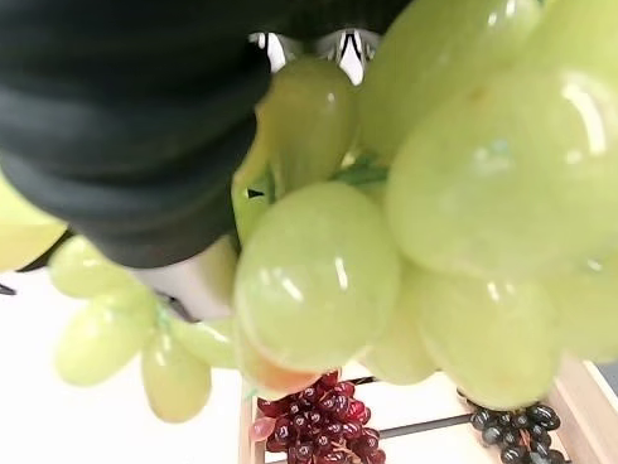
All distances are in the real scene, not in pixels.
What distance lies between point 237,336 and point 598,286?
7.1 centimetres

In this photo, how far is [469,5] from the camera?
0.06m

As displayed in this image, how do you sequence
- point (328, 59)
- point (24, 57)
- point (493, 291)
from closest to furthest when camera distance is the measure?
1. point (24, 57)
2. point (493, 291)
3. point (328, 59)

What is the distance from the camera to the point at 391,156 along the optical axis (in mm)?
81

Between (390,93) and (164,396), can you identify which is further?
(164,396)

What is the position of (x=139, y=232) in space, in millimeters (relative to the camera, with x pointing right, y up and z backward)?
(-26, 0, -63)

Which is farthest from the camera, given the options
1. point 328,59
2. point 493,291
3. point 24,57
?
point 328,59

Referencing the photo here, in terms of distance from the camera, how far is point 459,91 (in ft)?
0.22

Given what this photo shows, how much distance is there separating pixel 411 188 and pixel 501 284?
0.02m

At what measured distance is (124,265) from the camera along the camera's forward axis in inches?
2.75

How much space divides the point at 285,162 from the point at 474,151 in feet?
0.15

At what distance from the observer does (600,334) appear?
0.08 meters

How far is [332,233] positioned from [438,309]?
0.03 m

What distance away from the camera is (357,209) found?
0.233 feet

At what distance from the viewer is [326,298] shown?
66 millimetres

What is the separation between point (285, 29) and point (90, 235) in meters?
0.06

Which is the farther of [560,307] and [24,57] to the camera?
[560,307]

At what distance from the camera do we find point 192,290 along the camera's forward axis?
0.256 feet

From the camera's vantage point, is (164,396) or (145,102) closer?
(145,102)

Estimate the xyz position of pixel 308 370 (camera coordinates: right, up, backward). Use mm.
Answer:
(0, -26, -75)

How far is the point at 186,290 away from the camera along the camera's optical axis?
0.08 meters

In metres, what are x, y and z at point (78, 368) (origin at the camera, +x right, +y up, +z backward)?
(-0.062, -0.037, -0.109)
